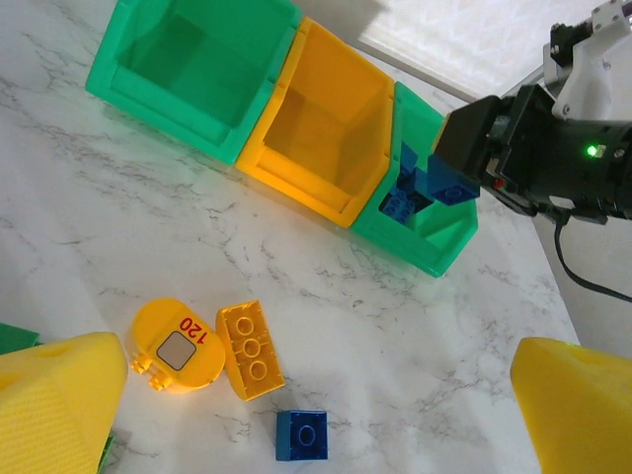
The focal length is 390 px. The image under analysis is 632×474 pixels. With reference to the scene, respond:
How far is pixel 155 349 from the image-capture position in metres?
0.23

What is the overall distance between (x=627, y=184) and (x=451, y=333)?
0.847 ft

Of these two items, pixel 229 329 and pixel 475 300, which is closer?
pixel 229 329

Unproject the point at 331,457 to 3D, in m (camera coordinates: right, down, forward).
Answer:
(0.013, 0.170, 0.293)

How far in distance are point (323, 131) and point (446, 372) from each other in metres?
0.29

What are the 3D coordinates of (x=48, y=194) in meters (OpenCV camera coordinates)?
(-0.182, -0.028, 0.263)

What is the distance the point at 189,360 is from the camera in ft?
0.78

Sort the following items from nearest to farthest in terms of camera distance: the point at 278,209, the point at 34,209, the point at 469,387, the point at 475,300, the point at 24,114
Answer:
the point at 34,209 → the point at 24,114 → the point at 278,209 → the point at 469,387 → the point at 475,300

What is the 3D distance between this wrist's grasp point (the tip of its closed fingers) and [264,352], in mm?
198

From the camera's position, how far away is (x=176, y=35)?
382mm

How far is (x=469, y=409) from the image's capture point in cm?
39.2

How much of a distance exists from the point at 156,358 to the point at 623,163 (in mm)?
287

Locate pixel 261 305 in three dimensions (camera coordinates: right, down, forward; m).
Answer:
(-0.043, 0.057, 0.315)

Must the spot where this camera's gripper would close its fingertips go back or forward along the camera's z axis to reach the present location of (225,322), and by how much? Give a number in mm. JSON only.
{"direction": "forward", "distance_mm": 181}

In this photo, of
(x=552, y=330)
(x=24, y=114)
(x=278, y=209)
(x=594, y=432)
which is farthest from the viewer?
(x=552, y=330)

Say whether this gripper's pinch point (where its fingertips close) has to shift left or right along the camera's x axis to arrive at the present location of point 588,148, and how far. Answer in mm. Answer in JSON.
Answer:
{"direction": "right", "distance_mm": 159}

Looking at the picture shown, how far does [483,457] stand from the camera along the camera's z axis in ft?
1.23

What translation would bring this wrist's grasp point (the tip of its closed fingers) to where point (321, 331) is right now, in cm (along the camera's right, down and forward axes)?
(0.5, 5.3, 24.0)

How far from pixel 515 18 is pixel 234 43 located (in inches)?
18.24

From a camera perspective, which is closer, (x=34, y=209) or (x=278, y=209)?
(x=34, y=209)

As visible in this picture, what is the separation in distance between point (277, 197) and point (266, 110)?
3.50 inches

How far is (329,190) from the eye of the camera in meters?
0.35

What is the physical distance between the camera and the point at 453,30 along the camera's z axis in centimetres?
60.5

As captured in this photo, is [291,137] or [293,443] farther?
[291,137]

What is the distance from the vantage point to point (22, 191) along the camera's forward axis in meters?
0.26

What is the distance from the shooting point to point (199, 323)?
0.820ft

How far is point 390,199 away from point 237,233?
0.594 feet
